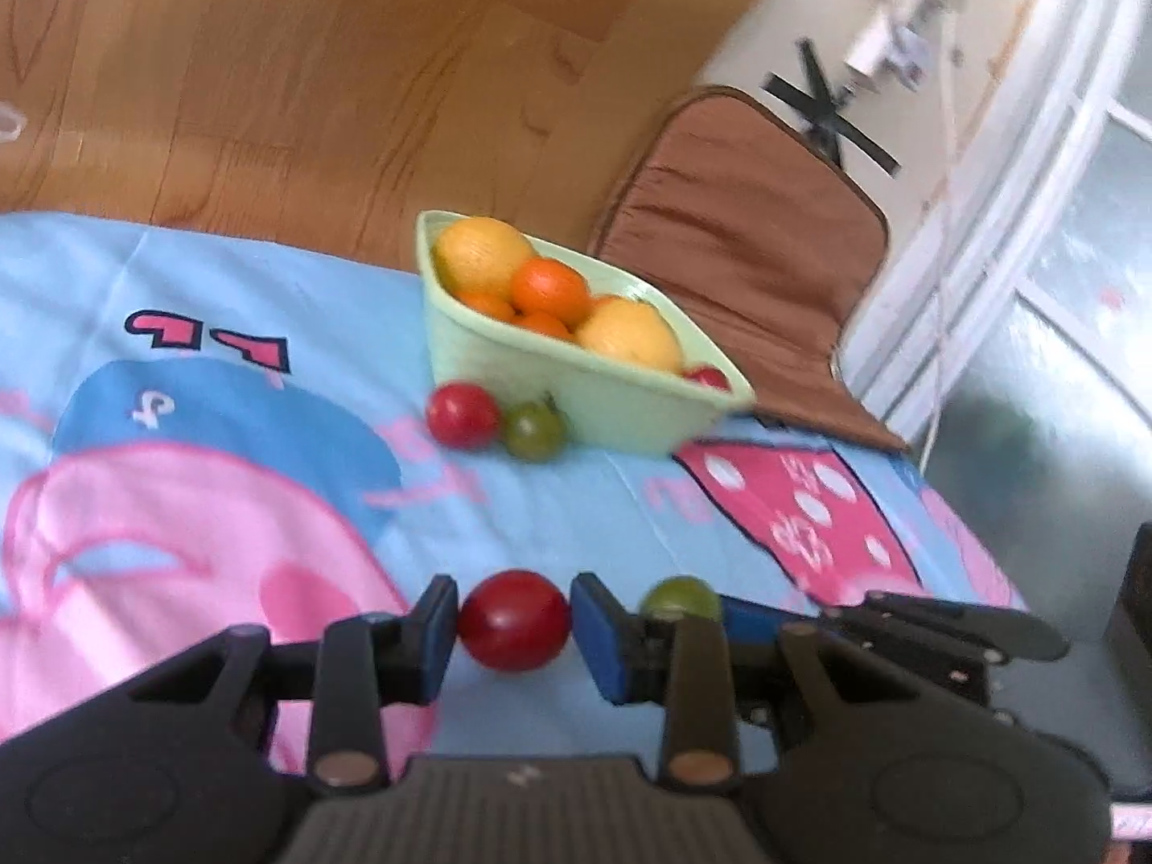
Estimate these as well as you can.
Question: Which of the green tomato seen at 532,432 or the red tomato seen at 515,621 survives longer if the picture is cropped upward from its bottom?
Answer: the green tomato

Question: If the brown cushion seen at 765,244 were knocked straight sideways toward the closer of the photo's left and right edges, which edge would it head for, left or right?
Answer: right

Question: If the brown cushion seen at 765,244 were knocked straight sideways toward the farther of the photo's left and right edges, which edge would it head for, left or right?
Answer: left

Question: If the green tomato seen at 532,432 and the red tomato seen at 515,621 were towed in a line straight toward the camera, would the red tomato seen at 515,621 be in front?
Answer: yes

